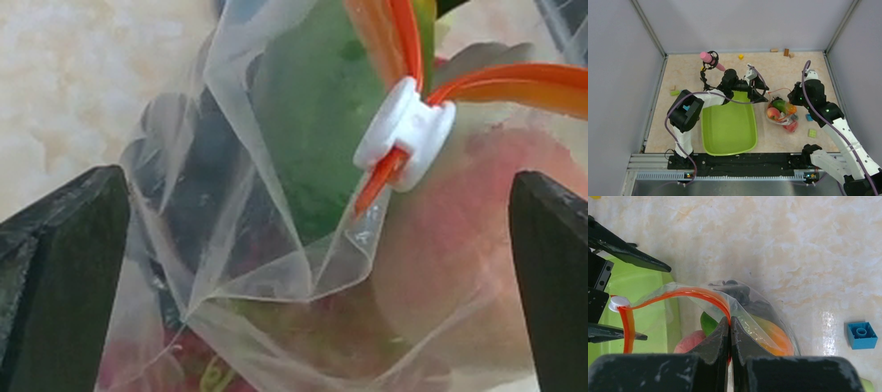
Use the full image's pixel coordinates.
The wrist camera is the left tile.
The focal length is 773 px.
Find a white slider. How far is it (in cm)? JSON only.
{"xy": [405, 132], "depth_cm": 11.3}
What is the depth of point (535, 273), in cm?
13.1
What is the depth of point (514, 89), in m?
0.136
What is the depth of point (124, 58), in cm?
41.0
